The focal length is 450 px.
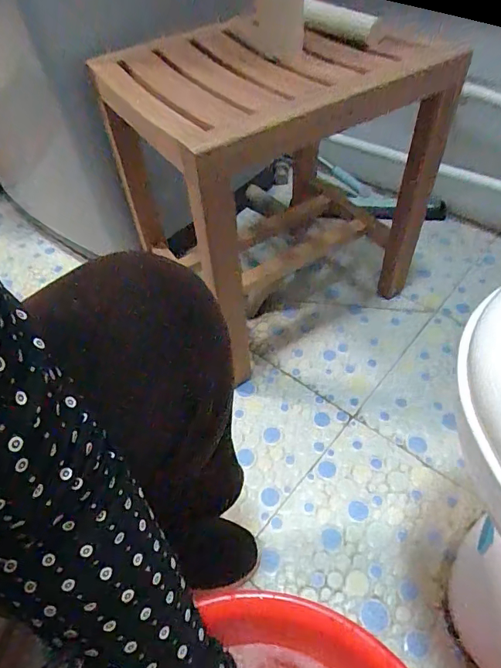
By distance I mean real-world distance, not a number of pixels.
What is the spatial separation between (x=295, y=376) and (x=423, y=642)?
1.363 feet

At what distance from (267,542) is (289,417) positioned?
0.201 m

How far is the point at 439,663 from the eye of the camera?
1.752 feet

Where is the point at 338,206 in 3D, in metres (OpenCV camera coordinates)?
(0.192, -0.280, 0.983)

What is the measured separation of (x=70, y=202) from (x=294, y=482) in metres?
0.677

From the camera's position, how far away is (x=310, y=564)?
2.024 feet

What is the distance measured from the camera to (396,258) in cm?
90.1

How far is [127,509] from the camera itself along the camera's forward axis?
281mm

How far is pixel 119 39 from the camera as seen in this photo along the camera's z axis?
0.670 meters

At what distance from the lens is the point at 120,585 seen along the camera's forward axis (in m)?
0.273

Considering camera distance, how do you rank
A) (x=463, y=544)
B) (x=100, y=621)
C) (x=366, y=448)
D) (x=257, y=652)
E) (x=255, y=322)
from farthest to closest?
(x=255, y=322)
(x=366, y=448)
(x=463, y=544)
(x=257, y=652)
(x=100, y=621)

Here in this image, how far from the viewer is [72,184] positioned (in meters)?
0.849

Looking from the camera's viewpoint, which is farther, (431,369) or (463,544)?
(431,369)

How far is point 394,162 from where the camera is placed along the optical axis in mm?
1097

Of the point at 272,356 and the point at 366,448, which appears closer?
the point at 366,448

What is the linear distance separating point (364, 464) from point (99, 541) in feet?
1.698

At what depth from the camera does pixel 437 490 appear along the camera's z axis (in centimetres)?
66.3

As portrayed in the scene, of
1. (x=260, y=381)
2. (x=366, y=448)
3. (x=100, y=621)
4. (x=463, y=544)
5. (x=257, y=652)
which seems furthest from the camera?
(x=260, y=381)

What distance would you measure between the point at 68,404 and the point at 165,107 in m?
0.422

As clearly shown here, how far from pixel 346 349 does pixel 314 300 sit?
142 millimetres

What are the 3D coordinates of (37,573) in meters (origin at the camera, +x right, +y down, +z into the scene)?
(-0.119, 0.134, 0.253)

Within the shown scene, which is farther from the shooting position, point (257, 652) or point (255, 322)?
point (255, 322)

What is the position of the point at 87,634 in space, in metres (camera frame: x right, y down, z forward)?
(-0.097, 0.179, 0.269)
